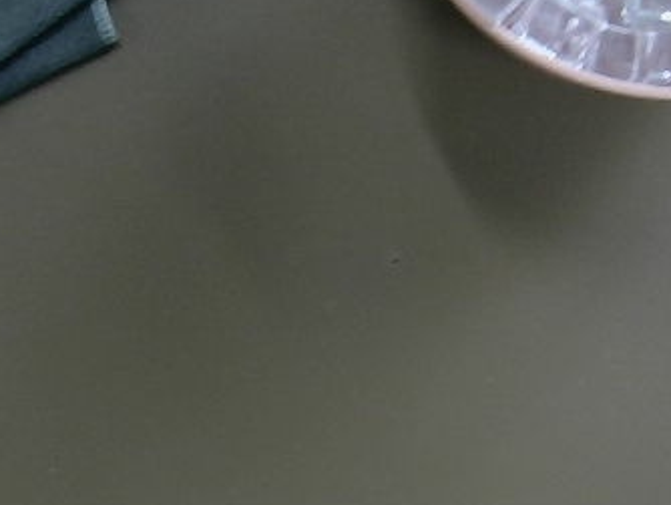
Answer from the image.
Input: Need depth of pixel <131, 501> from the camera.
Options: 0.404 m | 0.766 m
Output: 0.404 m
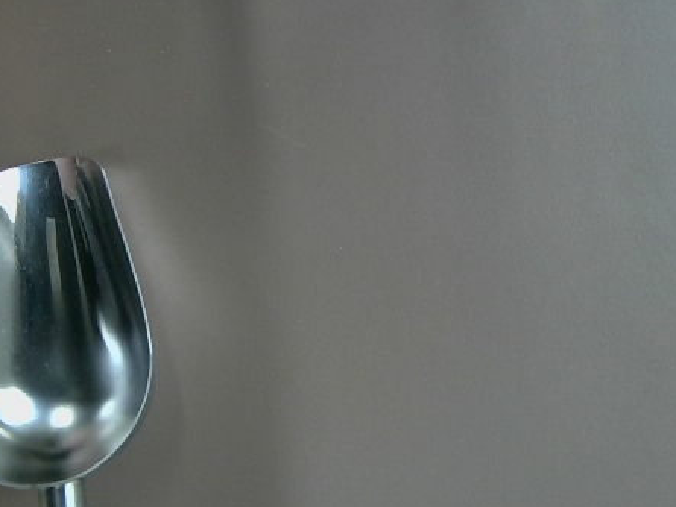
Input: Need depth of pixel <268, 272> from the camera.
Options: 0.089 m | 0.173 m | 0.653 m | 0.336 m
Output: 0.336 m
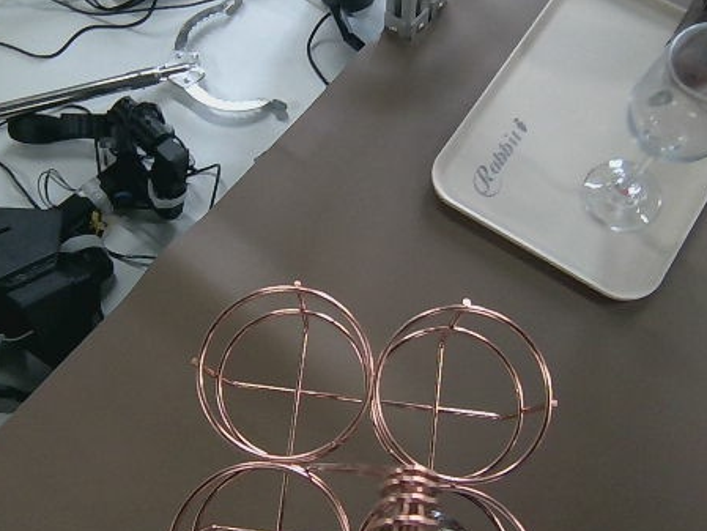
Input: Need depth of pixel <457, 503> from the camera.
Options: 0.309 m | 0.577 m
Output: 0.577 m
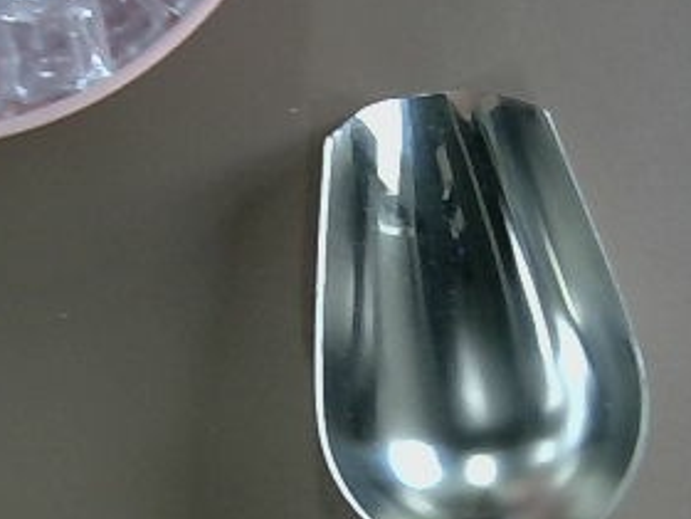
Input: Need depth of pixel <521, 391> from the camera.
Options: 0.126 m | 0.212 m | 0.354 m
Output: 0.354 m
